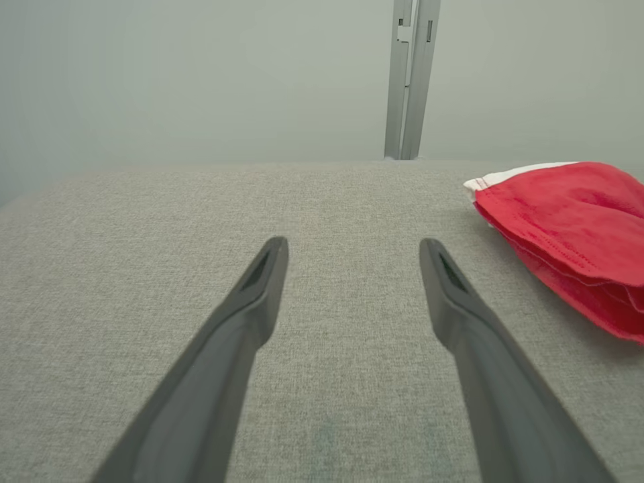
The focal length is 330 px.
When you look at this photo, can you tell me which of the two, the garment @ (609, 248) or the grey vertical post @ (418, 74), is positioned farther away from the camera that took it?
grey vertical post
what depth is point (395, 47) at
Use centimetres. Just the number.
58.9
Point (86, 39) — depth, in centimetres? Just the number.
60.5
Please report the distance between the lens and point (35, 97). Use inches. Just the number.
26.5
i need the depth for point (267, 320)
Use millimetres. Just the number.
86
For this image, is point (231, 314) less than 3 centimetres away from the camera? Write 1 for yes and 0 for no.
0
